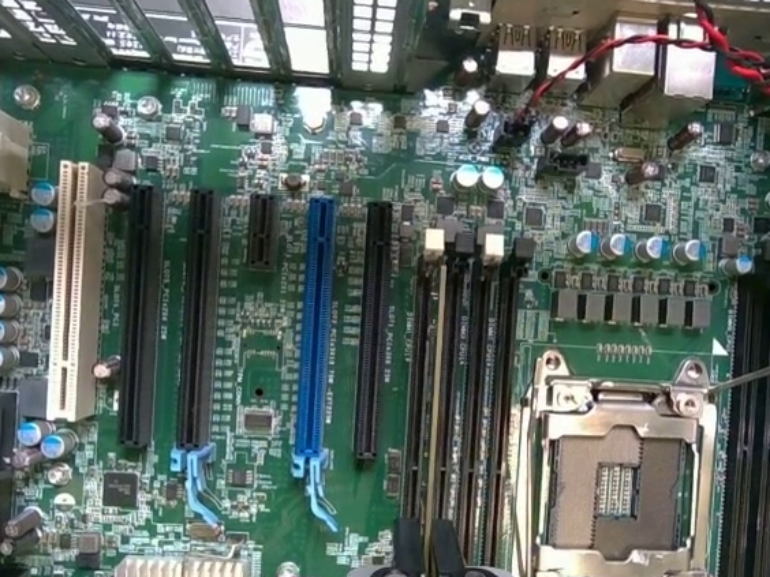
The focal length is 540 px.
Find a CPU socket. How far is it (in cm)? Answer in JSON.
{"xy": [620, 484], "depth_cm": 20.3}
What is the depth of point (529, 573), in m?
0.200
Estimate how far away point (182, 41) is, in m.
0.173
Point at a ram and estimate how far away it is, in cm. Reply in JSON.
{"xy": [430, 408], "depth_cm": 19.8}
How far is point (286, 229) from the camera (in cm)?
19.6
